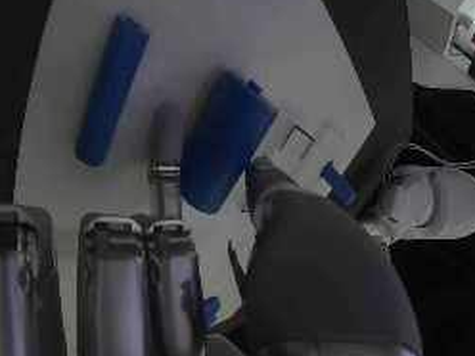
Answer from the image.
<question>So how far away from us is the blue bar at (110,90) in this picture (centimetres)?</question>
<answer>It's 9.3cm away.</answer>
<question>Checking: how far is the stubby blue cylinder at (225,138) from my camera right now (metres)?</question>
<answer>Around 0.127m.</answer>
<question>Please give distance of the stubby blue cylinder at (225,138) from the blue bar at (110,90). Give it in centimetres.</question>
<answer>I'd say 5.9cm.</answer>
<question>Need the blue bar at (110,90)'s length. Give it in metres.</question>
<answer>Somewhere around 0.051m.</answer>
